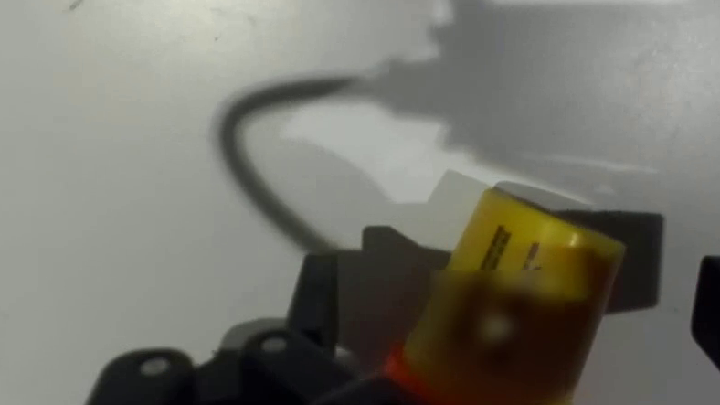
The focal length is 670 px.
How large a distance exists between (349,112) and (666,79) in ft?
0.283

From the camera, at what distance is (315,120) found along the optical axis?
0.186 metres

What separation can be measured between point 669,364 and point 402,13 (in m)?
0.129

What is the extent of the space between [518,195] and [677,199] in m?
0.044

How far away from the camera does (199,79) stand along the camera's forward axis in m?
0.185

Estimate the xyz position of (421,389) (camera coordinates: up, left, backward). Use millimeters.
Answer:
(-45, -15, -162)

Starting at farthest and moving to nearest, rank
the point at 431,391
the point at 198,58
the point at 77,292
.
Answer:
the point at 77,292
the point at 198,58
the point at 431,391

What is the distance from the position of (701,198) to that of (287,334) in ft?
0.420

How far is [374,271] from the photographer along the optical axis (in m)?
0.197

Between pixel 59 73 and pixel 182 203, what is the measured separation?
0.048 meters

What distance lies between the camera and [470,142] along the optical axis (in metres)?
0.184

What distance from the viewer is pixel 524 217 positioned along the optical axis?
0.155 m

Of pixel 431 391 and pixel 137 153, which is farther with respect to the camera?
pixel 137 153

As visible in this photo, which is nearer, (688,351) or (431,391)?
(431,391)

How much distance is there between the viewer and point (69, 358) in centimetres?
21.0

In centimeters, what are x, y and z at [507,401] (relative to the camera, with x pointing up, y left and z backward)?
(-4.7, -3.5, -15.7)

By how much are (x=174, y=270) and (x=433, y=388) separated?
86mm

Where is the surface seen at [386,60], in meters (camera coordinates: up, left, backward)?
(0.038, -0.007, -0.180)

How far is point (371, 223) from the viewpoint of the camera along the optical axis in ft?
0.632

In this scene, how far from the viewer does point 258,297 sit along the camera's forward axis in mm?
201

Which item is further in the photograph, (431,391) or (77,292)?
(77,292)

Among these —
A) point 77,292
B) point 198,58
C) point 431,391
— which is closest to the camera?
point 431,391

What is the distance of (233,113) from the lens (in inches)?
7.38
